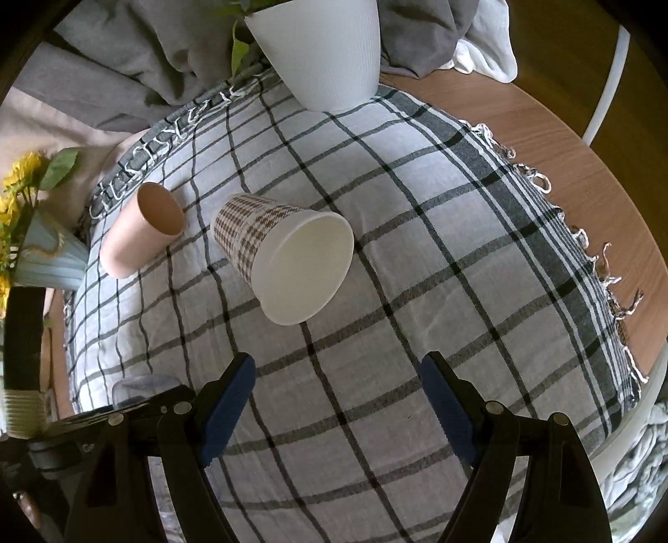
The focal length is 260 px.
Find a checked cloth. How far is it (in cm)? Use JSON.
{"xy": [467, 266], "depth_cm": 16.5}
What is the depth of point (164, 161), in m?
0.31
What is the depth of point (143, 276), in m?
0.24
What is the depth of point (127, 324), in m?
0.23
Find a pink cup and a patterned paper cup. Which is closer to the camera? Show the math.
Pink cup: at (130, 229), depth ≈ 18.7 cm
Patterned paper cup: at (293, 255), depth ≈ 13.6 cm
Comparison: 13.6 < 18.7
Closer: patterned paper cup
